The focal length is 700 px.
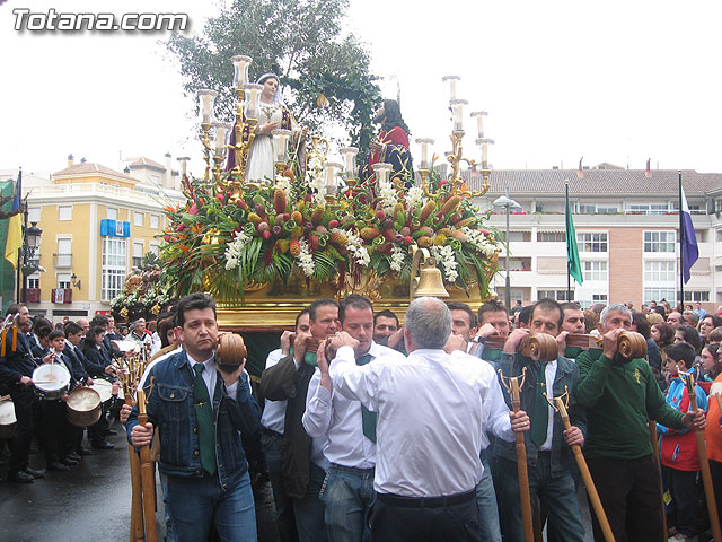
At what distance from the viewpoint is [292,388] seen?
4234mm

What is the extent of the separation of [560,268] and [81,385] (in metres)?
39.2

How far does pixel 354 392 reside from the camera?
11.3ft

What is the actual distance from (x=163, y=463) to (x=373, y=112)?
6248 mm

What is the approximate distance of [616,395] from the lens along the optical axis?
4.58m

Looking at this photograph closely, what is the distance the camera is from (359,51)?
1939 centimetres

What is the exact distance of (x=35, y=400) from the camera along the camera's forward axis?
29.1 feet

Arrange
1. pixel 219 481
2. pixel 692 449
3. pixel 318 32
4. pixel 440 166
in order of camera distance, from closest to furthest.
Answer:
pixel 219 481
pixel 692 449
pixel 440 166
pixel 318 32

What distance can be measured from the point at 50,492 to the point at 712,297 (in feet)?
154

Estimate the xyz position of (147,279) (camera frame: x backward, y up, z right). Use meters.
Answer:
(-12.72, -0.15, -3.88)

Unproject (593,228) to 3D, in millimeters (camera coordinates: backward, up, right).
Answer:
(-45562, 2751, 15148)

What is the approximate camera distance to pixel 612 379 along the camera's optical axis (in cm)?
462

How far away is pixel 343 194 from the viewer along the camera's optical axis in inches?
280

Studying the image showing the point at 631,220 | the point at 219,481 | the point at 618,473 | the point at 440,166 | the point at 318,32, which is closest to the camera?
the point at 219,481

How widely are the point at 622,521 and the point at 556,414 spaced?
877mm

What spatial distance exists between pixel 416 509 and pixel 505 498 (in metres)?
1.46

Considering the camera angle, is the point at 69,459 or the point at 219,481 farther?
the point at 69,459

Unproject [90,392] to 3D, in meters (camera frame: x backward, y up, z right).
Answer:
(-9.18, -1.59, -3.54)

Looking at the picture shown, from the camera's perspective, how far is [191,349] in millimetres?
4012

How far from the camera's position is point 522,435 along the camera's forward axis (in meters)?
4.08

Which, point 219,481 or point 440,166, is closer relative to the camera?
point 219,481

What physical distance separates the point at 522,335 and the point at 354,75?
586 centimetres

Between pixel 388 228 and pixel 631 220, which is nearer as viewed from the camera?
pixel 388 228
